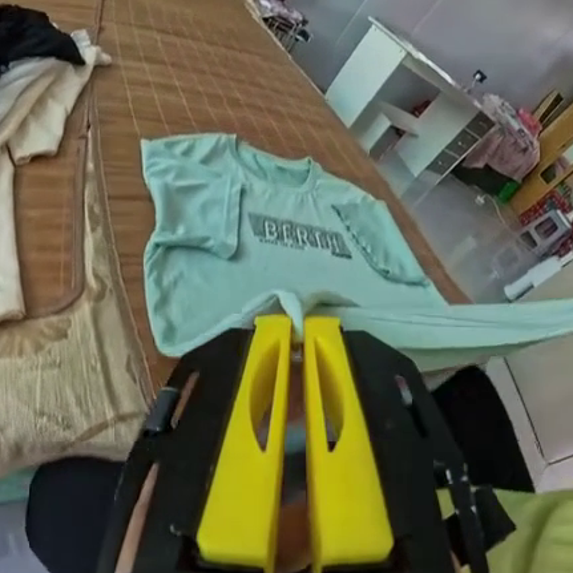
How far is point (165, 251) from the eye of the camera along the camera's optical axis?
651mm

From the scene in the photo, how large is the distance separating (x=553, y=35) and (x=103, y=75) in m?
5.674

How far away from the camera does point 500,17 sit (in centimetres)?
338.2

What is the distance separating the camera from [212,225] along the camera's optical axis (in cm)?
75.5

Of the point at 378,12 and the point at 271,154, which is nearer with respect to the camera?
the point at 271,154

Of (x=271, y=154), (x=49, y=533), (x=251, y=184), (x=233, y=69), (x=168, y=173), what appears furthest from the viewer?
(x=233, y=69)

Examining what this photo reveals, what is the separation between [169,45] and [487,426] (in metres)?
1.646

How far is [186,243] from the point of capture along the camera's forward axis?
678 millimetres

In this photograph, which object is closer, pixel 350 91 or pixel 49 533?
pixel 49 533

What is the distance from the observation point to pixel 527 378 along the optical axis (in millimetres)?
2496

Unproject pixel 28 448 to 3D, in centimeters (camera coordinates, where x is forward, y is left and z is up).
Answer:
(36.8, 32.0, -19.0)

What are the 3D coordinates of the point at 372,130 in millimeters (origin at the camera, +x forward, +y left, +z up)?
(3178, -760, 1399)

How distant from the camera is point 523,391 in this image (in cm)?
251.1

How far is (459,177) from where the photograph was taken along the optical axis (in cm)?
456.1

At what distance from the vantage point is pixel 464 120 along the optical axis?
10.827ft

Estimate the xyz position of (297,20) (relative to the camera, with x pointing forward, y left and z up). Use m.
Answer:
(2.532, -0.077, 2.064)

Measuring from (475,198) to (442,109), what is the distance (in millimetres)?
1637

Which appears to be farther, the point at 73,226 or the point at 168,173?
the point at 168,173

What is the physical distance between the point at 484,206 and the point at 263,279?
4.975 m

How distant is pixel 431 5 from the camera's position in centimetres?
317.3

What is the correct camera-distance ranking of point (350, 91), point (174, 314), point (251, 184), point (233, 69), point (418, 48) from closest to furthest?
point (174, 314)
point (251, 184)
point (233, 69)
point (350, 91)
point (418, 48)

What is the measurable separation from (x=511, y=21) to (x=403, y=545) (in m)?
5.415

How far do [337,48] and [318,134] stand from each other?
2.772 metres
